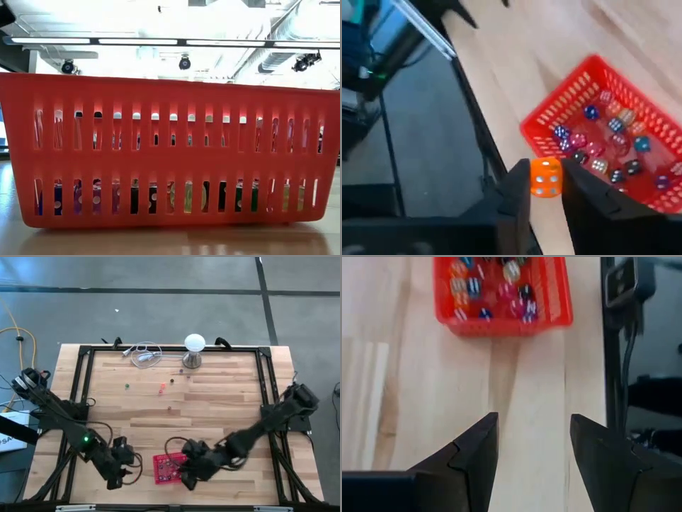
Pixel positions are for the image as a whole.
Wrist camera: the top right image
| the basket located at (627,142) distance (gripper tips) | 0.16 m. |
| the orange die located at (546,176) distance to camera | 0.10 m. |
